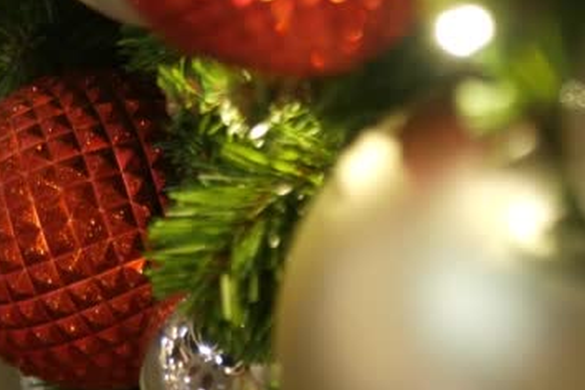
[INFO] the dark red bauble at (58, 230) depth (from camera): 517 millimeters
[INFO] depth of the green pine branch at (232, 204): 460 millimeters
